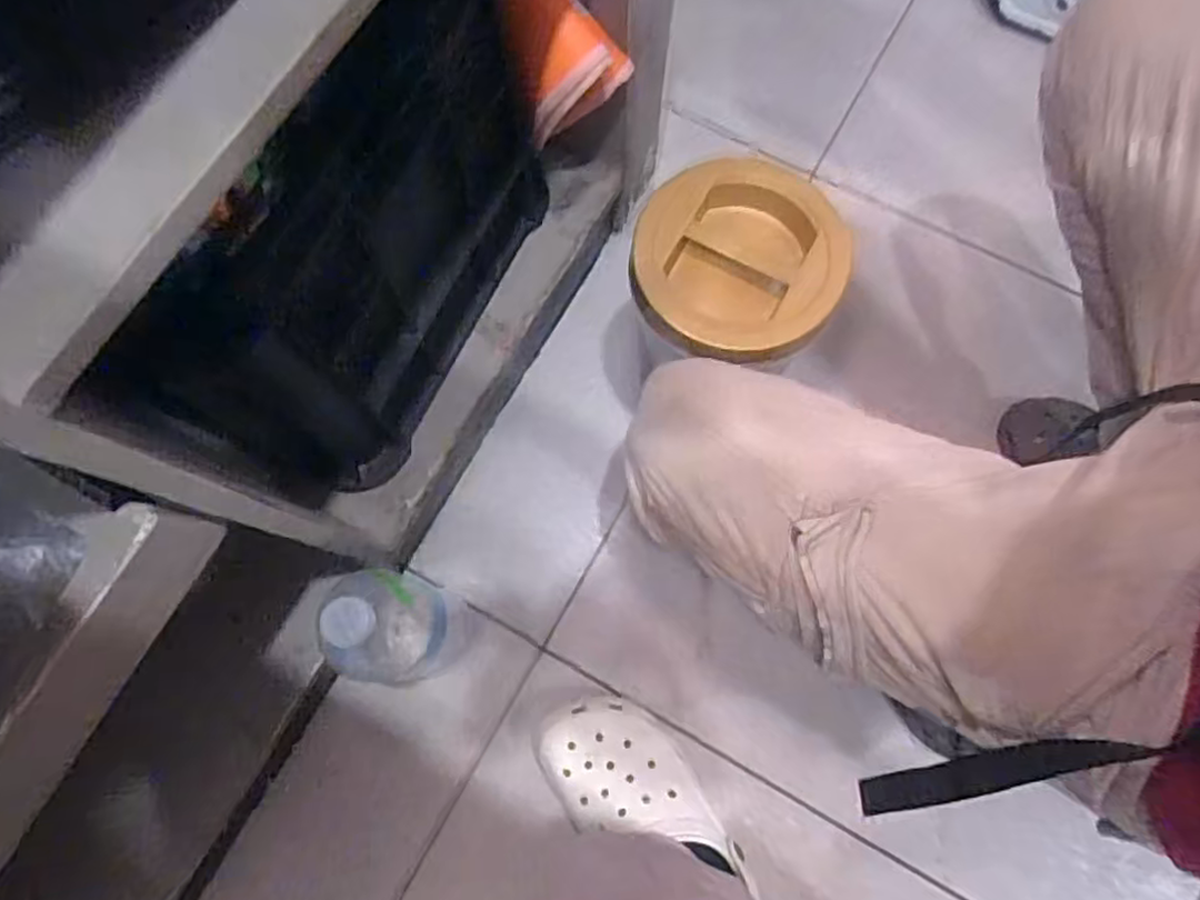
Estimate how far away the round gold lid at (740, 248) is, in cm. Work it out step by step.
Endpoints: (629, 261), (853, 261)
True span ≈ 17.2 cm
Span in the image = 853 - 629 = 224 px
Focal length ≈ 740 px
Depth = focal length × true span / span in the image = 740 × 17.2 / 224 = 56.8 cm
